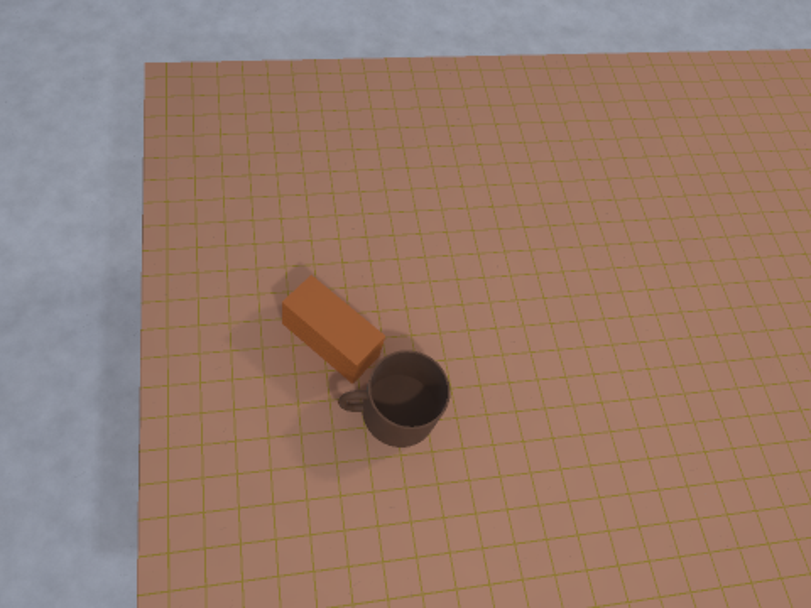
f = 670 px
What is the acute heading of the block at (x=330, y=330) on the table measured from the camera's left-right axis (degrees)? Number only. 39
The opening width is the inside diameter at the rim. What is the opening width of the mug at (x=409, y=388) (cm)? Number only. 8.4
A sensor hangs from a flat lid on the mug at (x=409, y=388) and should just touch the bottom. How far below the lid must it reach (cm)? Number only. 6.9
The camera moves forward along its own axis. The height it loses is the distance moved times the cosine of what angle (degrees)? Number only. 28
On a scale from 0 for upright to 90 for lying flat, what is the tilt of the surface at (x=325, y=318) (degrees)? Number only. 90
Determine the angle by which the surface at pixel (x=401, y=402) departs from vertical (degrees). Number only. 90
